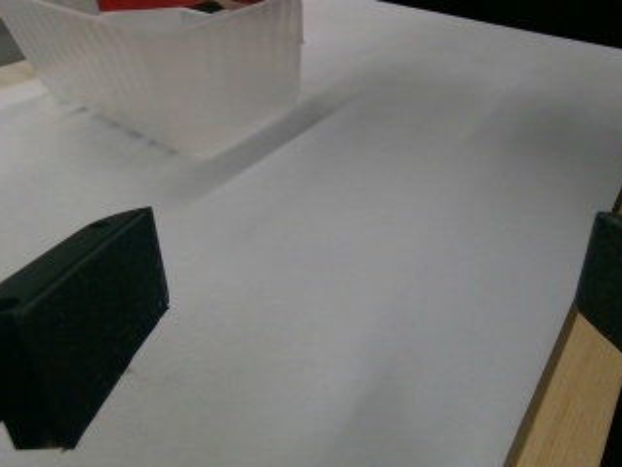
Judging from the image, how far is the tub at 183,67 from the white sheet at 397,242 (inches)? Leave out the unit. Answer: 6.7
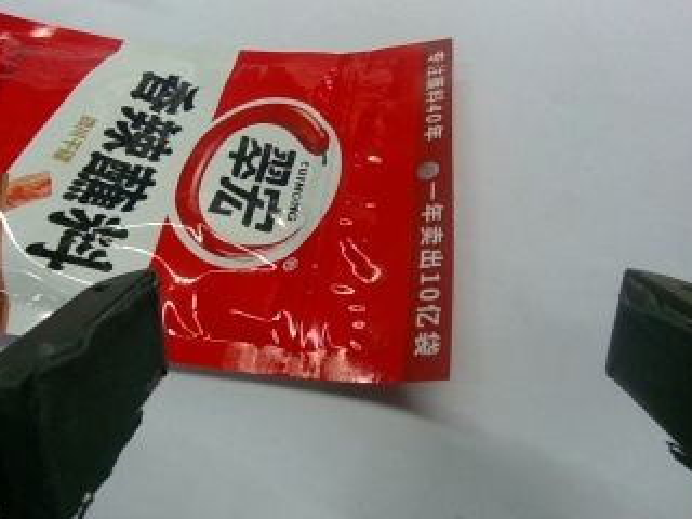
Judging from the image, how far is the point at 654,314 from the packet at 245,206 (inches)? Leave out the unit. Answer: 5.5
